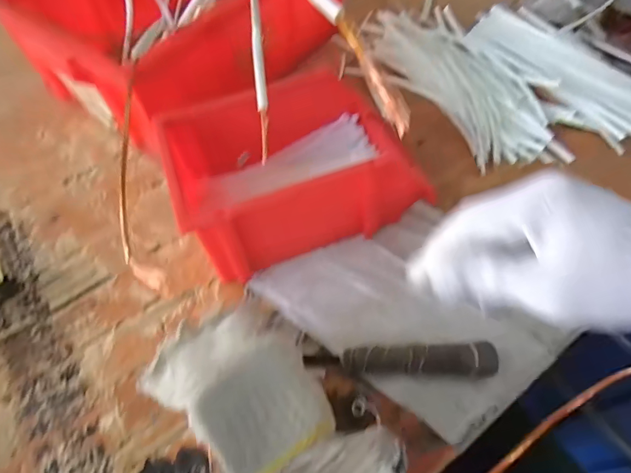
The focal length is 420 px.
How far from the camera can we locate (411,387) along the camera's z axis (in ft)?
1.228

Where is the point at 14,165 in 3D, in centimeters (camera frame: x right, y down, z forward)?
(-40.1, -9.4, 55.8)

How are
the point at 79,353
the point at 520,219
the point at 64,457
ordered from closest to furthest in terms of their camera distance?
the point at 520,219 → the point at 64,457 → the point at 79,353

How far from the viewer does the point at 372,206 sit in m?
0.413

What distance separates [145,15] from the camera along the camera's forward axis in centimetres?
55.0

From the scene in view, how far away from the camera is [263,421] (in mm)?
254

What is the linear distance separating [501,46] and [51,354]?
0.678 meters

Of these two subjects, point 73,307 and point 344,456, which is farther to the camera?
point 73,307

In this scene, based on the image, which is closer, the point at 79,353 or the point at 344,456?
the point at 344,456

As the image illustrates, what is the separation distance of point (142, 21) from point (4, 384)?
0.454 meters

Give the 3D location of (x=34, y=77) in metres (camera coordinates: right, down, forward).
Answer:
(-0.438, -0.248, 0.652)

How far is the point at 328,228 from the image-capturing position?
42.5 centimetres

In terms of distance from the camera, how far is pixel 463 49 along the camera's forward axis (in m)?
0.623

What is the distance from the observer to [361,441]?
0.237 metres

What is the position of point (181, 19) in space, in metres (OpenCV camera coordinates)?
(-0.154, -0.249, 0.481)

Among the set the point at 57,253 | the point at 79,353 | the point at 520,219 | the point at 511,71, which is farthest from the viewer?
the point at 511,71

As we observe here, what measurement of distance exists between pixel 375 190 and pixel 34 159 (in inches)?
18.35

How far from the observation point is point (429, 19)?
678mm

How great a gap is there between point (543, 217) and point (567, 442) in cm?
102.7

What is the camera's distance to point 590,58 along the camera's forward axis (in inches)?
22.00

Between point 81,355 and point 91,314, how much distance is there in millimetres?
43

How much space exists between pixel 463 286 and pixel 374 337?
6.70 inches

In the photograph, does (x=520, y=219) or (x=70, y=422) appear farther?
(x=70, y=422)
